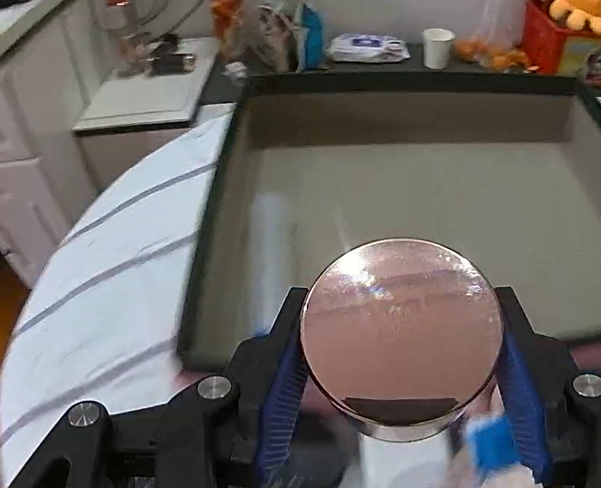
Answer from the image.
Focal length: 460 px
Query: Point (339, 155) — depth? Reply in plain English.
Result: Close to 34.8 centimetres.
Query: what's the real distance point (10, 145) to point (439, 482)
Reply in plain English.
Result: Approximately 93.0 centimetres.
Query: Looking at this photo, what's the depth of point (10, 145)? Reply in plain English.
Result: Roughly 77.6 centimetres from the viewpoint.
